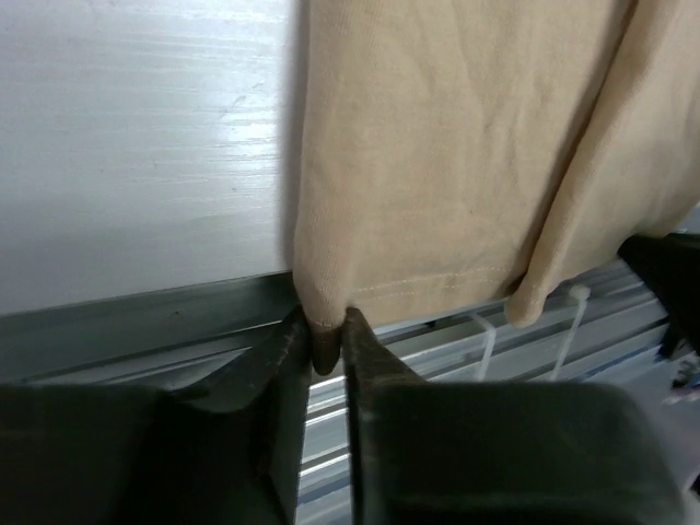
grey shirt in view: false
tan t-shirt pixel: 438,164
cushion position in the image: no cushion in view
